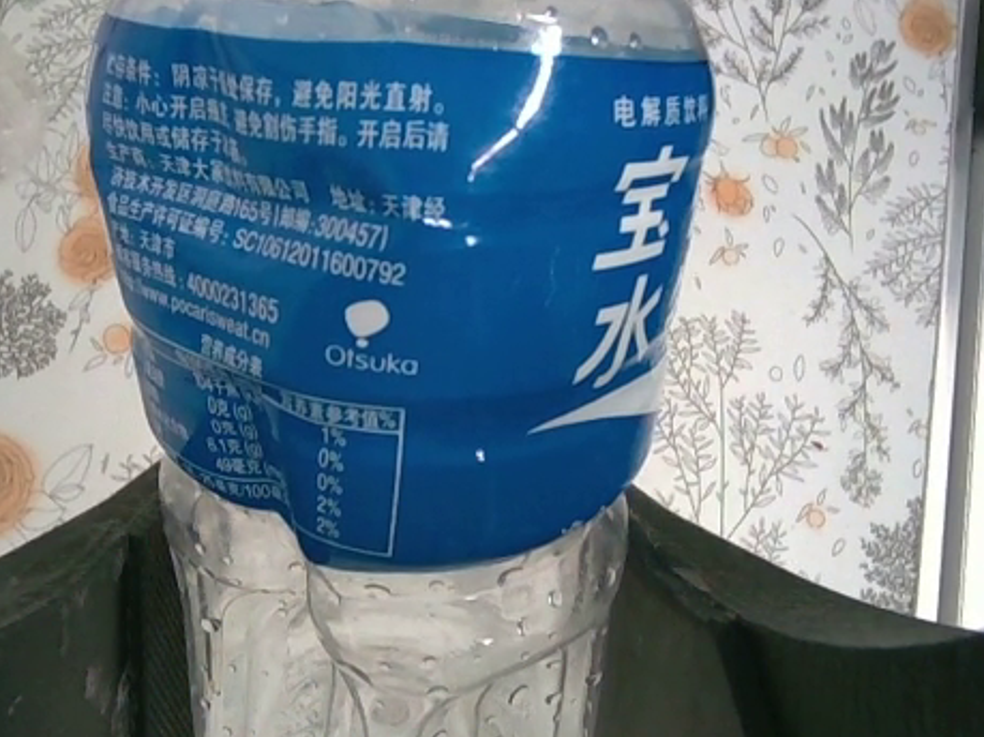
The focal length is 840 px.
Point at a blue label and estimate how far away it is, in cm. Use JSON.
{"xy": [397, 256], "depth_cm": 6.3}
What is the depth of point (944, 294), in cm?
37.5
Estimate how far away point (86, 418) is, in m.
0.35
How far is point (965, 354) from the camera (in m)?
0.37
